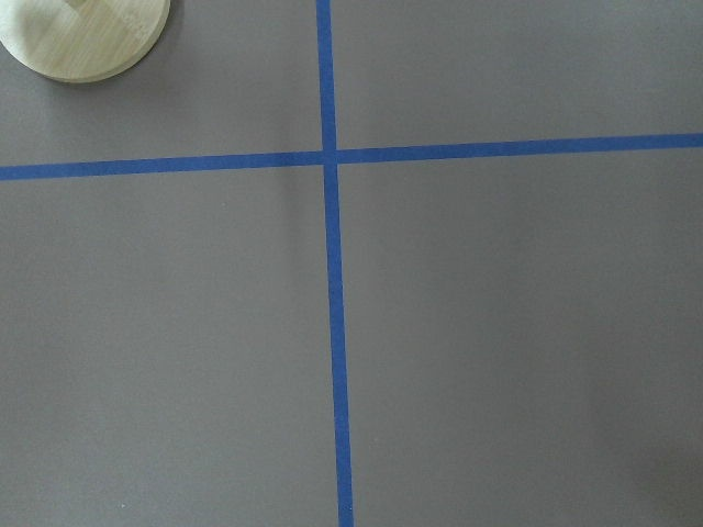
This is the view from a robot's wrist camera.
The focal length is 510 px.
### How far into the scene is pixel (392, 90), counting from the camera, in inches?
About 14.3 in from the camera.

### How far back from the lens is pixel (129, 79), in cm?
Estimated at 36.5 cm.

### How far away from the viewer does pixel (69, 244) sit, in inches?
It's about 14.2 in away.

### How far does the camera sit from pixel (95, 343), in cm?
Maybe 35.9 cm.

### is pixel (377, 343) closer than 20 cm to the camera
no

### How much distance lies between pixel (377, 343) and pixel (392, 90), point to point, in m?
They're about 0.179 m apart.

